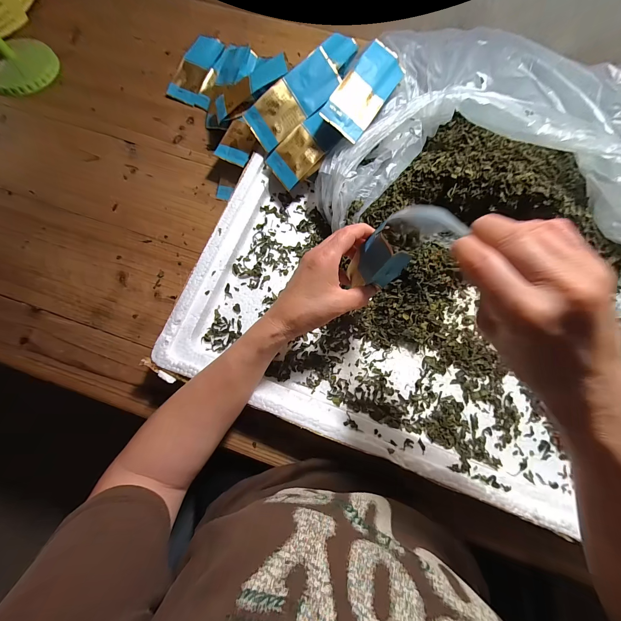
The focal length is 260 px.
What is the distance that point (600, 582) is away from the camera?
194 millimetres

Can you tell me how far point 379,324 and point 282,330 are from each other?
14.9 centimetres

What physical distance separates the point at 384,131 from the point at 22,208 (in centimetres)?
56.2

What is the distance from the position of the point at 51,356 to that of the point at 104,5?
0.702 m

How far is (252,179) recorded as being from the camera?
0.376 meters

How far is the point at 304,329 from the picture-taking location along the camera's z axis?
0.262 meters

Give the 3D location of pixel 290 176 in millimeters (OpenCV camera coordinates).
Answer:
(-28, -185, 364)

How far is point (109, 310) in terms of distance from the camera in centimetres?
38.2

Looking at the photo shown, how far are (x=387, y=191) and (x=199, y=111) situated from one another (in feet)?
1.248

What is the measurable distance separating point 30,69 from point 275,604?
84.0cm

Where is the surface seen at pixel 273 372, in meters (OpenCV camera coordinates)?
(-0.048, 0.079, 0.335)

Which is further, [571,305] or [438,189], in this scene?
[438,189]

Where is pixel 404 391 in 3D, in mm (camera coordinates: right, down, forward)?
(119, 102, 333)

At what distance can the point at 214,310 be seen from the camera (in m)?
0.356

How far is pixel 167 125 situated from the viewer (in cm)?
45.9

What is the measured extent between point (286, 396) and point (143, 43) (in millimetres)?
716

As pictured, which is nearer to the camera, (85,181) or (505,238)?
(505,238)

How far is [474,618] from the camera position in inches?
6.71

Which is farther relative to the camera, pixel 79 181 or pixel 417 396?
pixel 79 181

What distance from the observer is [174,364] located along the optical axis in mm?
314

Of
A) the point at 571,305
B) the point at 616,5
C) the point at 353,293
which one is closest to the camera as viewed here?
the point at 571,305

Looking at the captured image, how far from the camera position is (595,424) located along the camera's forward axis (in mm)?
156

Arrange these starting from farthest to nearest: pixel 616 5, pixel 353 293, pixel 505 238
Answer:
pixel 616 5, pixel 353 293, pixel 505 238
